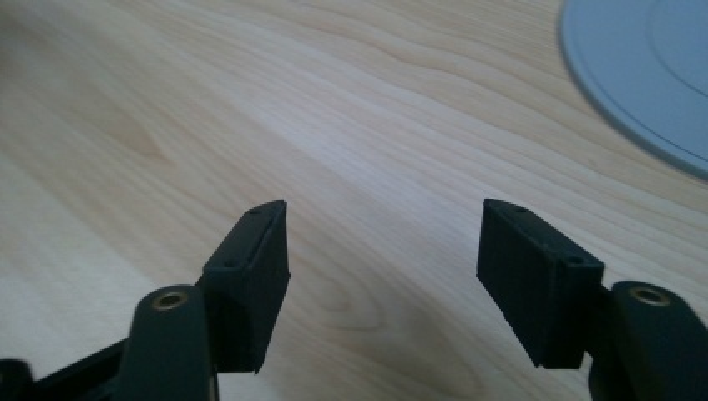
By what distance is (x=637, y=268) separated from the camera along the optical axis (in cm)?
13.5

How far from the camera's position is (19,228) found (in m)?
0.15

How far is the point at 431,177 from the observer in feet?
0.50

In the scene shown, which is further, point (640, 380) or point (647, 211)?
point (647, 211)

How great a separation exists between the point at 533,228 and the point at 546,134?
0.10 m

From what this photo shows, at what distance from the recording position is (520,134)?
0.525ft

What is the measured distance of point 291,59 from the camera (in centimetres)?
18.1

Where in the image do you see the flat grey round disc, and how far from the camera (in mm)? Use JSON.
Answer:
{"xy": [648, 71], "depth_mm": 167}

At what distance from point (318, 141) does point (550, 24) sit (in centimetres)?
13.9

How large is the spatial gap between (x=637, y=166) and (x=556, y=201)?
0.134 ft

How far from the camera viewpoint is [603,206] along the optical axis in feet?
0.48

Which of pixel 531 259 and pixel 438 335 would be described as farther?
pixel 438 335

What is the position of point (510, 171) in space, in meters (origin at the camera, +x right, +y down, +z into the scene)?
(0.067, -0.013, 0.153)

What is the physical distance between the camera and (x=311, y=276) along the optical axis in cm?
13.6

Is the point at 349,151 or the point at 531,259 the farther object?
the point at 349,151

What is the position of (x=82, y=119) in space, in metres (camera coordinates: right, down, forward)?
(-0.126, -0.038, 0.168)

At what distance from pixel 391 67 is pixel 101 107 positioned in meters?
0.14

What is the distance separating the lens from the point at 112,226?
146 millimetres
